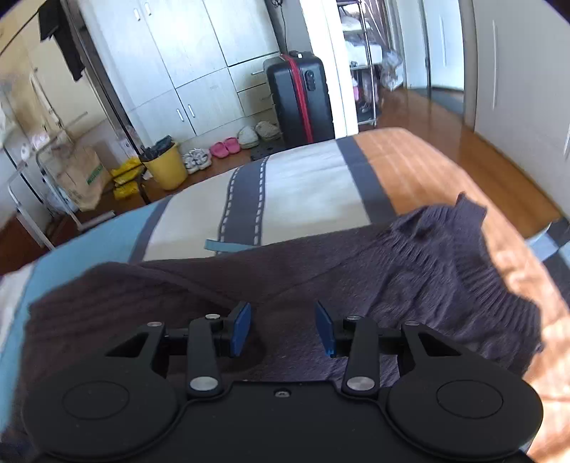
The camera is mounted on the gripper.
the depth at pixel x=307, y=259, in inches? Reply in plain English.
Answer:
Relative to the camera, pixel x=307, y=259 sits at a depth of 9.2 in.
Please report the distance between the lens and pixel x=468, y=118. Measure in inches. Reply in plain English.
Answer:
Pixel x=468, y=118 sits 48.0 in from the camera.
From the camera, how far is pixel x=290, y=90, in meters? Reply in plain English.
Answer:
Relative to the camera, pixel x=290, y=90 sits at a depth of 0.873 m.
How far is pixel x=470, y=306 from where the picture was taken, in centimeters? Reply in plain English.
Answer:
Pixel x=470, y=306 sits 17.8 cm from the camera.
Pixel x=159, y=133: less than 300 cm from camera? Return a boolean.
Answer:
True
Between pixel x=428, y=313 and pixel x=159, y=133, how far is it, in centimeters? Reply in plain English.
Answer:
distance from pixel x=159, y=133 to pixel x=428, y=313 is roughly 182.0 cm
